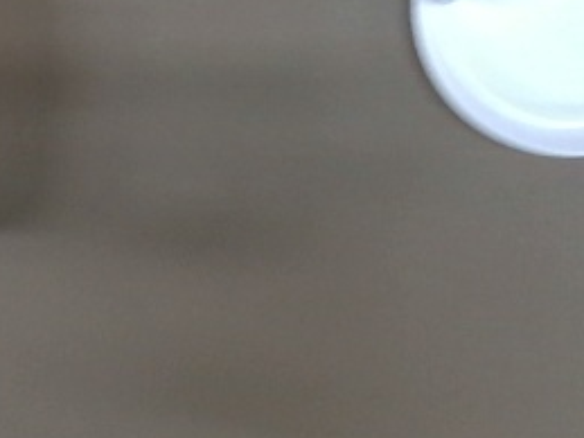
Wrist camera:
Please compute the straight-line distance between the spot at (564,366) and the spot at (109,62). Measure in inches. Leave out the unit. 14.0
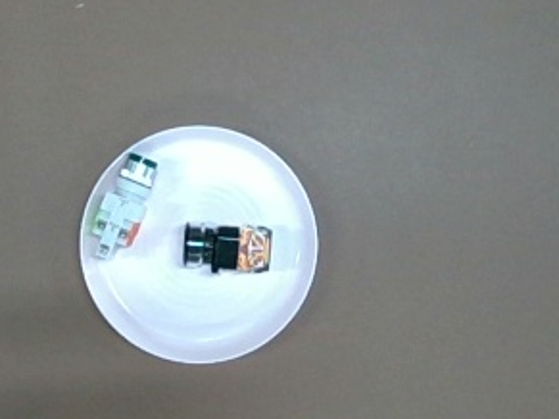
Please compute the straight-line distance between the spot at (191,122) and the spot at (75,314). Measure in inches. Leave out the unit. 7.1
